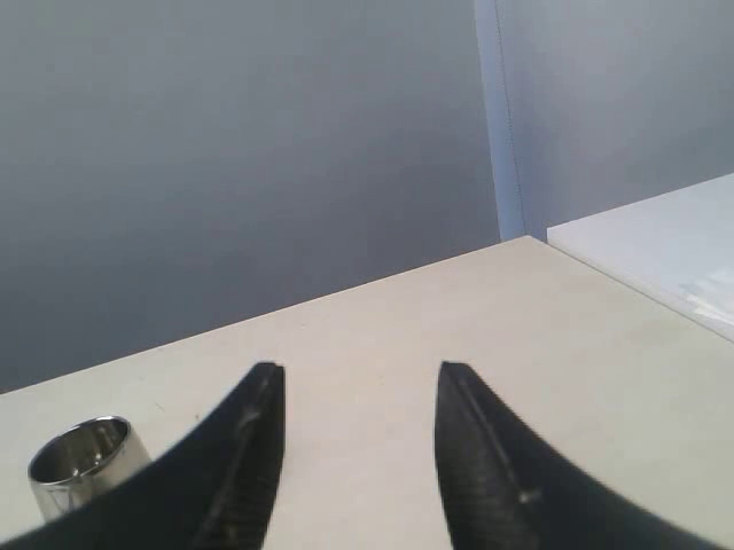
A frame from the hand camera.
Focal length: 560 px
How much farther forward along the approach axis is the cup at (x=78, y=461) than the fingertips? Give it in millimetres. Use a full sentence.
Depth-wise, along the approach, the cup at (x=78, y=461) lies in front of the fingers by 231 mm.
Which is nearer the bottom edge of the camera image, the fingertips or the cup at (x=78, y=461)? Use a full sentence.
The cup at (x=78, y=461) is closer to the bottom edge than the fingertips.
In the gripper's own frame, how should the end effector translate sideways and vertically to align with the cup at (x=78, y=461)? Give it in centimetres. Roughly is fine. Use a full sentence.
To line the gripper up with the cup at (x=78, y=461) in its own frame, it should move 20 cm left and 21 cm down.
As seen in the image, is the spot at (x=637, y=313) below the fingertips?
No.
